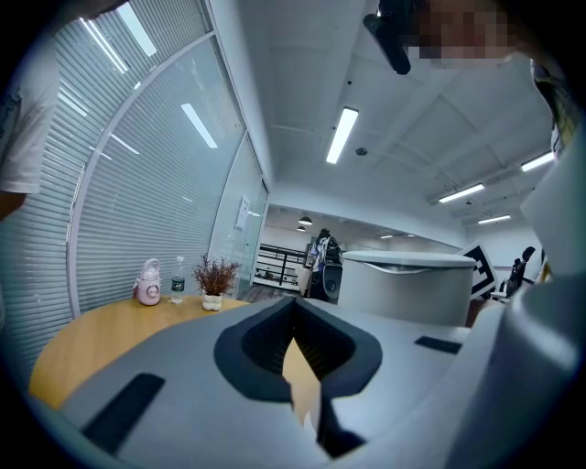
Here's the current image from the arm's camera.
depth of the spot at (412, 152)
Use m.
2.35 m
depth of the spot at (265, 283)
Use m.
3.42 m
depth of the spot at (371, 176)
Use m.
3.67 m
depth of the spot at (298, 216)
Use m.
5.27 m
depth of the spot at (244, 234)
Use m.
2.19 m
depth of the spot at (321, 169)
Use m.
3.65 m
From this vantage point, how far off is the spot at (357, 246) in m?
4.86 m
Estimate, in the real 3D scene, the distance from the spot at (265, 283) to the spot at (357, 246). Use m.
3.53 m
